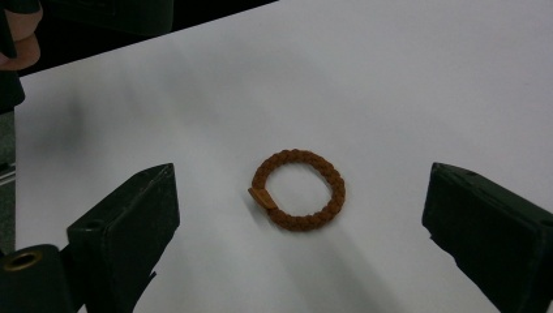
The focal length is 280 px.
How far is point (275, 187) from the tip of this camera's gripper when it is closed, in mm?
61

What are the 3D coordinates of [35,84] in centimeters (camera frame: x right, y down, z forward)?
(-21.4, -6.4, 25.1)

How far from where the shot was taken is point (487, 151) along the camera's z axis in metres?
0.178

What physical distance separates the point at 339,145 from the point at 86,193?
165mm

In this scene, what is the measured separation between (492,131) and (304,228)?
0.144 metres

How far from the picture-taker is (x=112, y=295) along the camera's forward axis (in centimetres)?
6.1

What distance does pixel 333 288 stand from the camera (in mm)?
136

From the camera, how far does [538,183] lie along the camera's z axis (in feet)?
0.532

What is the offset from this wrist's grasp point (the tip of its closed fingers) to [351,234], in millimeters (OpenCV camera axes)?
(32, 35, 39)

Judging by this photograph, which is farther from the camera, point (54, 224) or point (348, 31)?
point (348, 31)

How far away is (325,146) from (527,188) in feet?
0.384

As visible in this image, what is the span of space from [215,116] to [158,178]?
136mm

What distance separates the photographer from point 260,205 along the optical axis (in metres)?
0.157

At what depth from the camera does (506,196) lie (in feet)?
0.231

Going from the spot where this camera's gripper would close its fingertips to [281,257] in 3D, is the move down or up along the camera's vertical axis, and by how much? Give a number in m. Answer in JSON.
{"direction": "down", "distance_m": 0.046}

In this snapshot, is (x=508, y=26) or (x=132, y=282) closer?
(x=132, y=282)

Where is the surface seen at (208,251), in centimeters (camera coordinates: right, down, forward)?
(-3.6, 5.1, 15.1)

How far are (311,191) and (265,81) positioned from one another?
109 millimetres

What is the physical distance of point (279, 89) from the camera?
0.743ft

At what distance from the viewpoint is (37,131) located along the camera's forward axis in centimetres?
21.5

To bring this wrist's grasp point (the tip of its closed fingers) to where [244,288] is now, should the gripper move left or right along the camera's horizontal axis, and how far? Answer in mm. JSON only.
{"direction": "left", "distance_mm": 24}

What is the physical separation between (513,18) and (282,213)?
293 millimetres

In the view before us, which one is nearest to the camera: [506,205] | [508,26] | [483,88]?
[506,205]

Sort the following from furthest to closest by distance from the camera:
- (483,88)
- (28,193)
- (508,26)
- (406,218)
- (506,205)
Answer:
(508,26) > (483,88) > (28,193) > (406,218) > (506,205)

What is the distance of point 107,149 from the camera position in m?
0.199

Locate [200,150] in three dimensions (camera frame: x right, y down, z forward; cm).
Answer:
(-5.2, -0.4, 19.3)

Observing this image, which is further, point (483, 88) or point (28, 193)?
point (483, 88)
